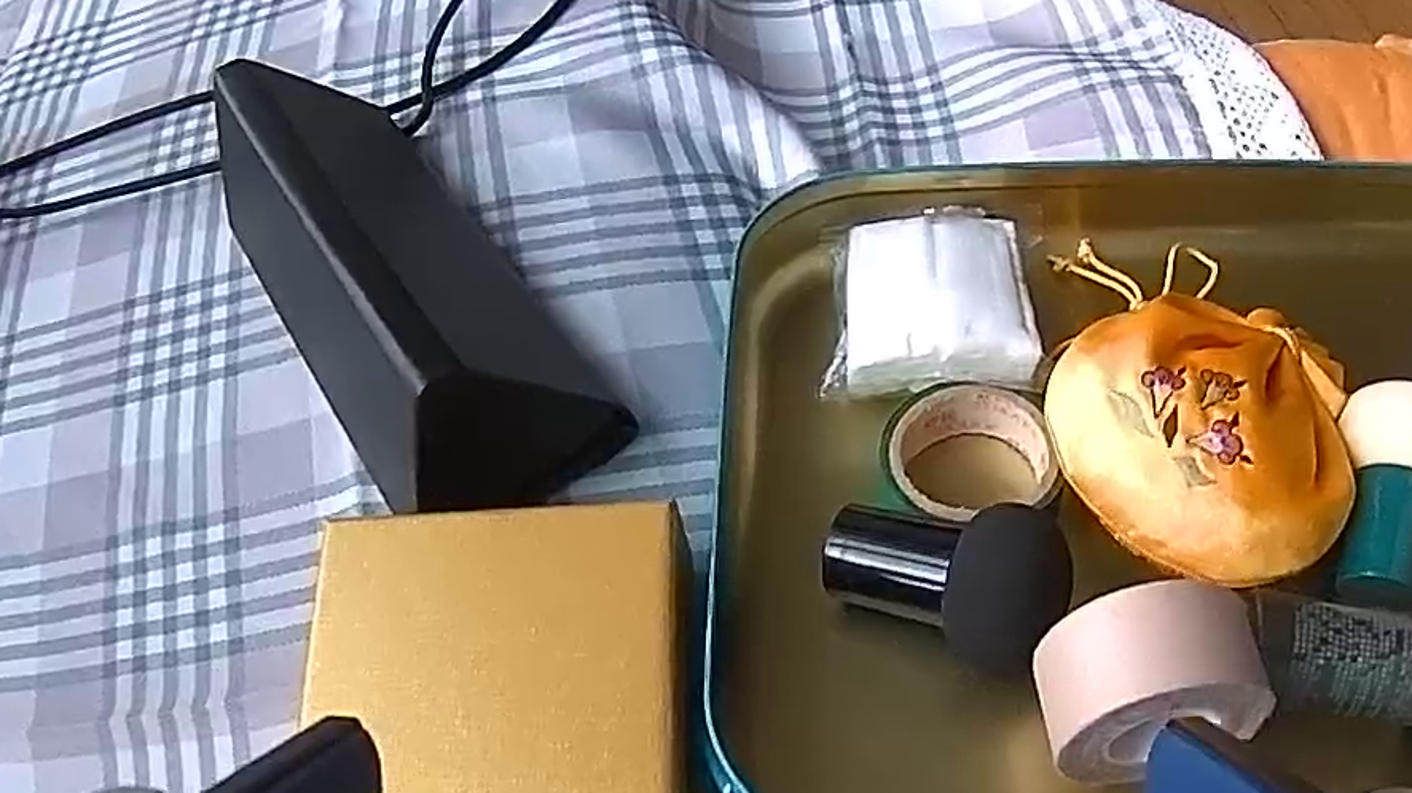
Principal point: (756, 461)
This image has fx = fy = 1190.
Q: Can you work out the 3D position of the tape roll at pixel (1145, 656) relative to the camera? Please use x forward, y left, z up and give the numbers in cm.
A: 22.0, -7.1, -4.2
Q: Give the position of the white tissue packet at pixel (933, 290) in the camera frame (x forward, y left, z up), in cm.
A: 31.1, -4.1, 3.9
